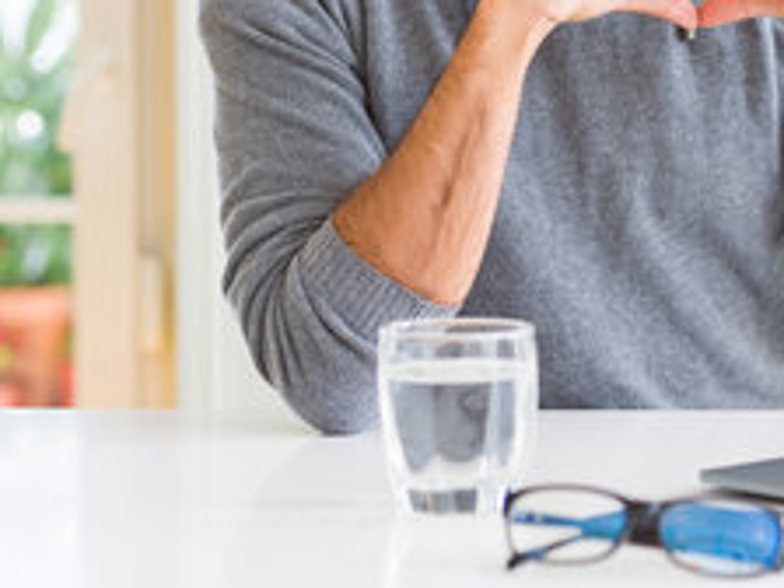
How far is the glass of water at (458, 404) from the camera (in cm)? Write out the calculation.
Edge pixels: (459, 317), (459, 515)
Real span ≈ 10.7 cm
Span in pixels = 515 - 317 = 198 px
Focal length ≈ 2130 px
Depth = focal length · real span / span in pixels = 2130 · 10.7 / 198 = 115.1 cm
